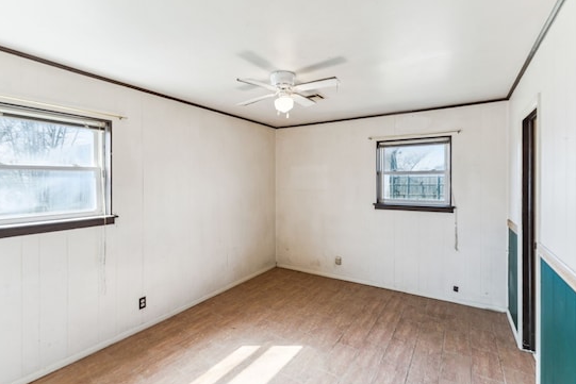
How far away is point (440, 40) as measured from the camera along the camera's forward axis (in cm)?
199

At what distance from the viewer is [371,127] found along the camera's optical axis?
4.22m

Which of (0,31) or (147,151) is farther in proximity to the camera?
(147,151)

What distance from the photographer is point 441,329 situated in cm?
305

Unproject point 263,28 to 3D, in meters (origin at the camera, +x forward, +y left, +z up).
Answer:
(1.80, 0.15, 1.03)

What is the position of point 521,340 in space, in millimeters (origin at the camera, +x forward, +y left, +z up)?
(2669, -2063, -1316)

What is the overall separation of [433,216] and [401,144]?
1046mm

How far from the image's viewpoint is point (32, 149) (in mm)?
2270

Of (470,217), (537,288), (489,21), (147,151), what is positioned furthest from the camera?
(470,217)

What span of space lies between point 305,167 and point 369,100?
170 cm

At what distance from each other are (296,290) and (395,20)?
3.41 metres

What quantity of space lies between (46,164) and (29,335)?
4.34ft

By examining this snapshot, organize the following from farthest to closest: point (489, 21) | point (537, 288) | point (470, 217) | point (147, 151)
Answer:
point (470, 217)
point (147, 151)
point (537, 288)
point (489, 21)

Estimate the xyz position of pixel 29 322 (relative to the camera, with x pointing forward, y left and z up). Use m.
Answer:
(2.23, 1.97, -0.99)

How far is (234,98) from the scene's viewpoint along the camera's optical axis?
3.33 m

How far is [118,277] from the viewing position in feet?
9.25

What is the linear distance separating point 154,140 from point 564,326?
3.52m

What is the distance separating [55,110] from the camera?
2334 millimetres

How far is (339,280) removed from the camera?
452cm

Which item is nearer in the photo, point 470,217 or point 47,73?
point 47,73

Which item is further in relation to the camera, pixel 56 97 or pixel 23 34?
pixel 56 97

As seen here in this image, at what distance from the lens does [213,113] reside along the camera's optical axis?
386 centimetres

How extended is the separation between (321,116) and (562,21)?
288 cm
